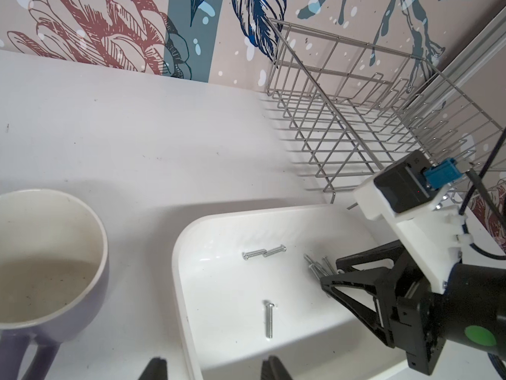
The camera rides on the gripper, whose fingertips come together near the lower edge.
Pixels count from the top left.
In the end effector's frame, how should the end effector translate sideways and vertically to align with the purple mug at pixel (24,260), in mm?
left by 151 mm / down by 29 mm
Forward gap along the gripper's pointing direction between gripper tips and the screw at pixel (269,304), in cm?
roughly 15.1 cm
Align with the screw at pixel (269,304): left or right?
right
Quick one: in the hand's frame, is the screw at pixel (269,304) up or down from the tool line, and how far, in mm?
down by 117 mm
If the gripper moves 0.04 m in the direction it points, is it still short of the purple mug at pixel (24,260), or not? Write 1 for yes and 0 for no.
1
